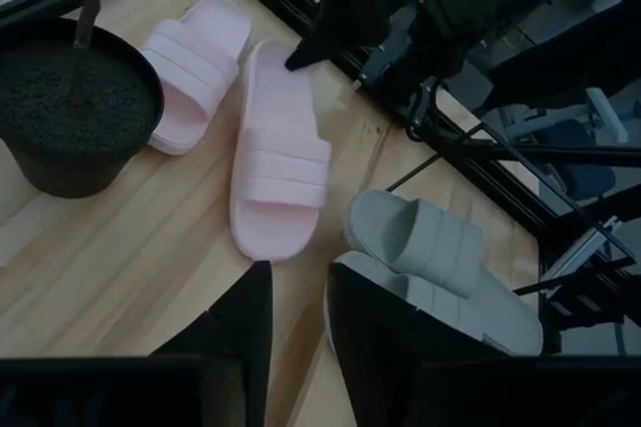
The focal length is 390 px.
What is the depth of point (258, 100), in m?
0.417
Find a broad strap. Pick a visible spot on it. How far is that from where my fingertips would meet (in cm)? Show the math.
Where the fingertips would meet: pixel (302, 284), depth ≈ 11.0 cm
Broad strap: pixel (194, 65), depth ≈ 38.7 cm
Forward = object depth - fingertip depth = 38.7 - 11.0 = 27.7 cm
Right of the fingertips ≈ -8.3 cm
Down from the fingertips ≈ -17.2 cm
Straight-line distance = √(forward² + right² + down²) = √(27.7² + (-8.3)² + (-17.2)²) = 33.6 cm
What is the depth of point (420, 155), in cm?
60.4
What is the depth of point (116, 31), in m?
0.432
